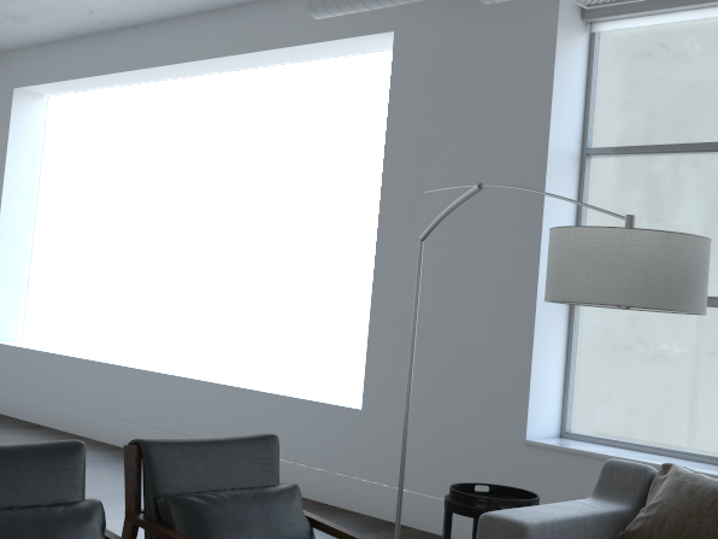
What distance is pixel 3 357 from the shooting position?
9265 mm

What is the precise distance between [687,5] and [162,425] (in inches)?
178

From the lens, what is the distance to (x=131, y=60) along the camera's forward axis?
8.32 metres

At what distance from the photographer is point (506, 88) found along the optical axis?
19.1 feet

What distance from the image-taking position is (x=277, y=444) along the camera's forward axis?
4026 millimetres

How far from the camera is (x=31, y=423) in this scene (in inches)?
345

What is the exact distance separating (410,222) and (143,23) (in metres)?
3.24

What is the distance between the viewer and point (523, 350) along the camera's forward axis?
18.4 ft

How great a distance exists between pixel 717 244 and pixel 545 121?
12344 mm

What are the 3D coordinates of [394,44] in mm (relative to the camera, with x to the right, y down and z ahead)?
(215, -1362, 6420)

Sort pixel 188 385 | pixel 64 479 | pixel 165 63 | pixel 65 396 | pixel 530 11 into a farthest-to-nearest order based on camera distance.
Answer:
pixel 65 396 > pixel 165 63 > pixel 188 385 > pixel 530 11 > pixel 64 479

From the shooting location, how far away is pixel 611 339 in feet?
52.0

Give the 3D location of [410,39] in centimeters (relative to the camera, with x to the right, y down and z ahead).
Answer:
(31, -137, 633)

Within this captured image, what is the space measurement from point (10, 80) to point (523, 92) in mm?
5669

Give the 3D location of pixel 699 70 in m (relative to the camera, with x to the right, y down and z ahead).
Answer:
(5.65, -3.31, 17.74)

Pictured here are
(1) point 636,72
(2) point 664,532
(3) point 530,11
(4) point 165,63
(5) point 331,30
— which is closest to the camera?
(2) point 664,532

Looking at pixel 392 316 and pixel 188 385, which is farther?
pixel 188 385

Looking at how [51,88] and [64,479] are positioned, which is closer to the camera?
[64,479]

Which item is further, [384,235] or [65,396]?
[65,396]

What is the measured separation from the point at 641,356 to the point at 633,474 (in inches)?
464

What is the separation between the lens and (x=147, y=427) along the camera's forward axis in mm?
7746

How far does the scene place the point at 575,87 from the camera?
577 centimetres

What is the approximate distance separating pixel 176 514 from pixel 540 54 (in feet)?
10.9
